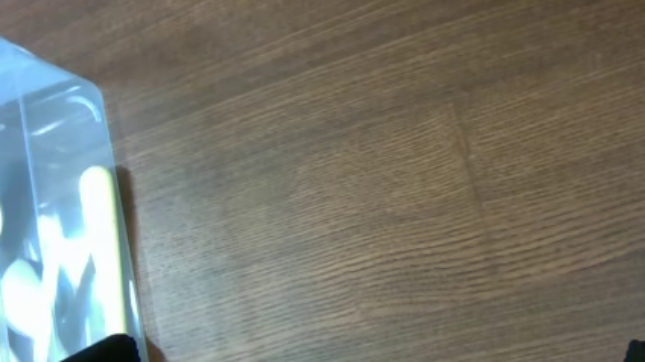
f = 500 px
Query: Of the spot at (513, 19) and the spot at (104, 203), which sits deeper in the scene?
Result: the spot at (104, 203)
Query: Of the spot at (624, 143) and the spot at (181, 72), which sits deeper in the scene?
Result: the spot at (181, 72)
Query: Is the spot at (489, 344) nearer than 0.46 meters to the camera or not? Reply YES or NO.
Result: YES
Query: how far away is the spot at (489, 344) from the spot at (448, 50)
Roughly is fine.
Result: 0.16 meters
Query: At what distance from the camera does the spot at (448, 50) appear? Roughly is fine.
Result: 0.26 meters
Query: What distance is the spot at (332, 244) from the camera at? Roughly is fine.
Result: 0.27 meters
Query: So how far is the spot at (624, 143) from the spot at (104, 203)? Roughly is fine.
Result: 0.29 meters
